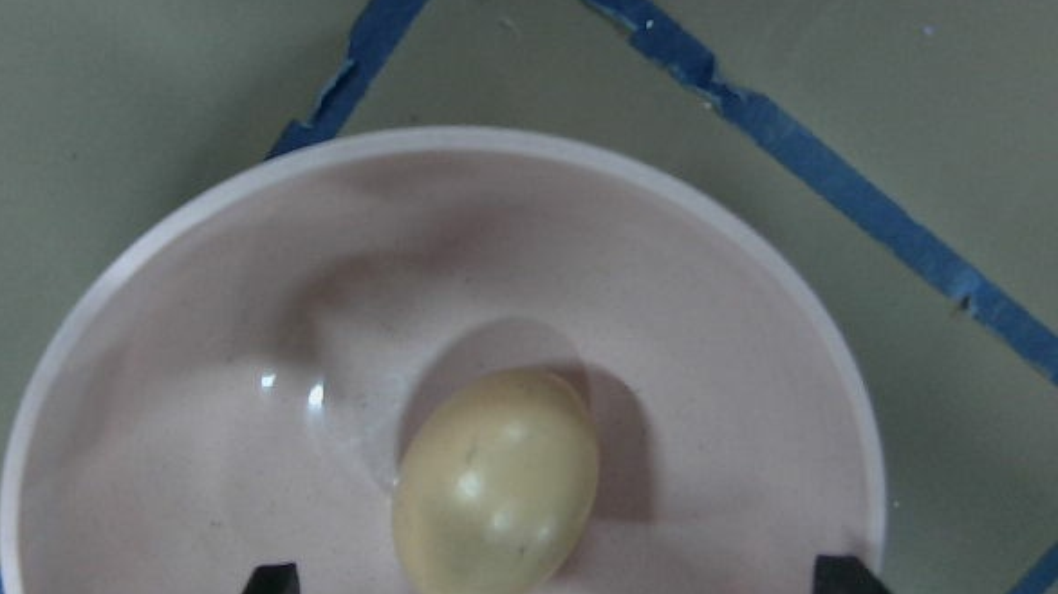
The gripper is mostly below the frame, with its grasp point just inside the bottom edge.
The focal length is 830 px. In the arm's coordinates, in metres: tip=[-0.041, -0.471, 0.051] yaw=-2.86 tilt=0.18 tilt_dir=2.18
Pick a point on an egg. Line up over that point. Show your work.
Egg: pixel (493, 495)
Spot straight below the gripper: (539, 537)
Gap right in the image ≈ -0.010 m
Gap up in the image ≈ 0.010 m
Image right, in the arm's axes = (cos(yaw), sin(yaw)) = (cos(-2.86), sin(-2.86)) = (-0.961, -0.278)
Image up, in the arm's axes = (-sin(yaw), cos(yaw)) = (0.278, -0.961)
Move = gap right * image right + gap up * image up = -0.010 * (-0.961, -0.278) + 0.010 * (0.278, -0.961) = (0.012, -0.007) m
New position = tip + move = (-0.041, -0.471) + (0.012, -0.007) = (-0.029, -0.478) m
Length of the move = sqrt(0.012^2 + (-0.007)^2) = 0.014 m
Lined up already (within 0.02 m)? 0.014 < 0.02, so yes
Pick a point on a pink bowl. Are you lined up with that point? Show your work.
Pink bowl: pixel (224, 401)
Spot straight below the gripper: (539, 537)
Gap right in the image ≈ -0.068 m
Gap up in the image ≈ 0.025 m
Image right, in the arm's axes = (cos(yaw), sin(yaw)) = (cos(-2.86), sin(-2.86)) = (-0.961, -0.278)
Image up, in the arm's axes = (-sin(yaw), cos(yaw)) = (0.278, -0.961)
Move = gap right * image right + gap up * image up = -0.068 * (-0.961, -0.278) + 0.025 * (0.278, -0.961) = (0.072, -0.005) m
New position = tip + move = (-0.041, -0.471) + (0.072, -0.005) = (0.031, -0.476) m
Length of the move = sqrt(0.072^2 + (-0.005)^2) = 0.072 m
Lined up (within 0.02 m)? 0.072 >= 0.02, so no
